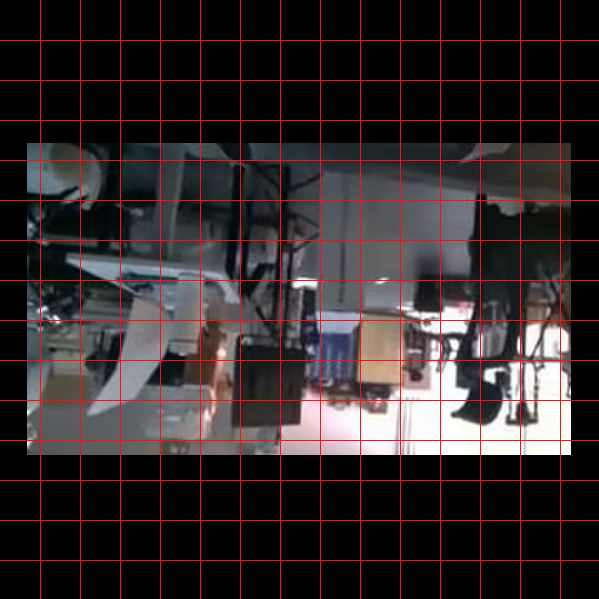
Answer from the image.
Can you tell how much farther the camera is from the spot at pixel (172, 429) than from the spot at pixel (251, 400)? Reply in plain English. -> It's 4.95 m farther away.
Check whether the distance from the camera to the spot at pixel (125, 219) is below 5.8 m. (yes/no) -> Yes
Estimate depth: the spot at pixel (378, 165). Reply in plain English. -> The camera is 0.62 m from the spot at pixel (378, 165).
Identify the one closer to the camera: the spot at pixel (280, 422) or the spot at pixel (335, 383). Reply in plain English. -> That would be the spot at pixel (280, 422).
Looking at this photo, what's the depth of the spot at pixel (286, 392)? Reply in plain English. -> Looks like 2.35 m.
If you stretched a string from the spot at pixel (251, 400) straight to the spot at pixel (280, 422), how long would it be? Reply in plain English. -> My estimate is 0.19 m.
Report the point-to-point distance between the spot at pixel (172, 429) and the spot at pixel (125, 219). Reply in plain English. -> I get 3.97 m.
